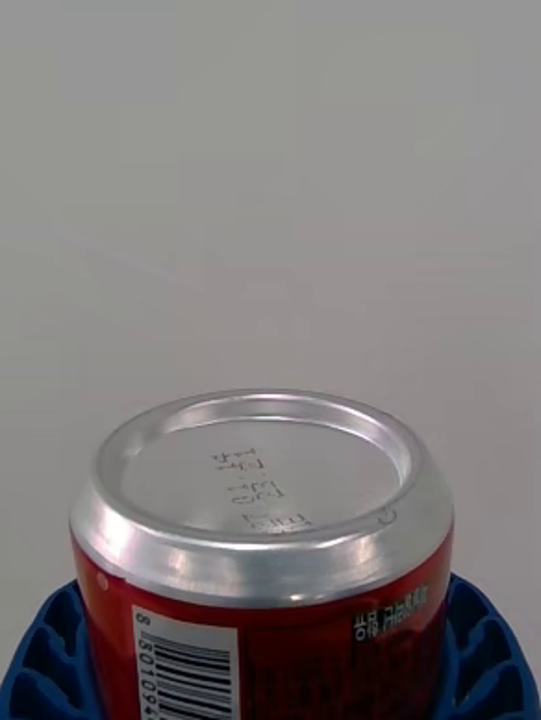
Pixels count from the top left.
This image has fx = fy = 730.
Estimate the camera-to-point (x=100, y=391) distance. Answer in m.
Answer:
0.233 meters.
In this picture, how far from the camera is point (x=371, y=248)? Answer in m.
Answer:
0.212 meters.
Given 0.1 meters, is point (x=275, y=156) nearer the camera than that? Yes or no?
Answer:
No.
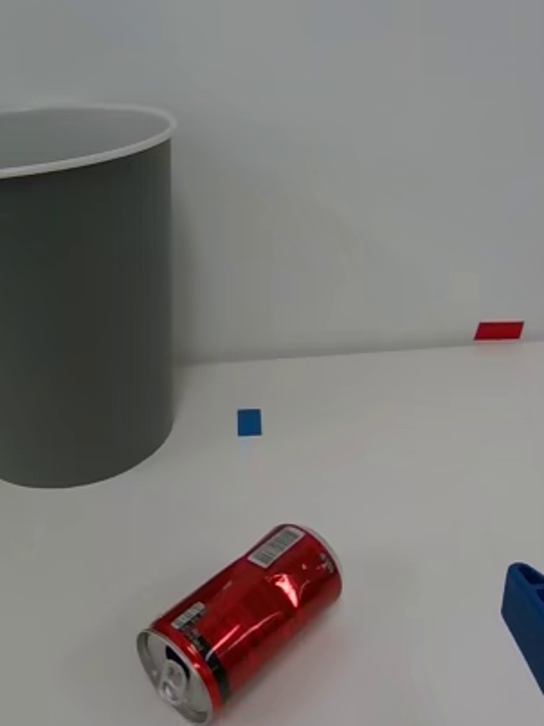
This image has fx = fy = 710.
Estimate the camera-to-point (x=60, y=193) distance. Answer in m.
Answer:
0.384 meters.
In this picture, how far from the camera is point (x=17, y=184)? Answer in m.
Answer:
0.370 meters.
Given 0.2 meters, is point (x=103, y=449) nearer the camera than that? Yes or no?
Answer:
No.
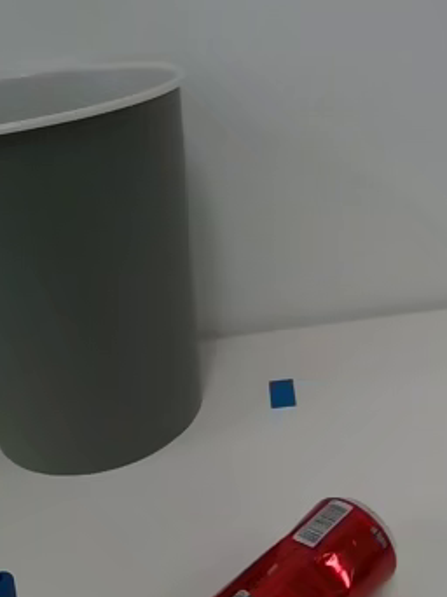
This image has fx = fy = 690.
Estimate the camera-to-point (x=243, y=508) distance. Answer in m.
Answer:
0.407 meters.
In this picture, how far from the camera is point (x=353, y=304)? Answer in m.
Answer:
0.609 meters.
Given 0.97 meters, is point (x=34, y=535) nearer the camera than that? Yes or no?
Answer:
Yes.
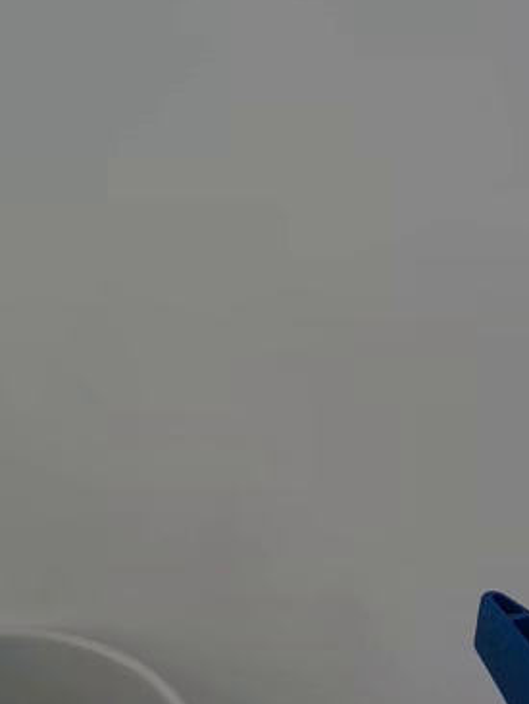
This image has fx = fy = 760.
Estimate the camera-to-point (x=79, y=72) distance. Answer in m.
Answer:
0.328 meters.
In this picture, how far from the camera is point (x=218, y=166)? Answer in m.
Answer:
0.337 meters.
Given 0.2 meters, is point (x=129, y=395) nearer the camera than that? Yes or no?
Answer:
No.
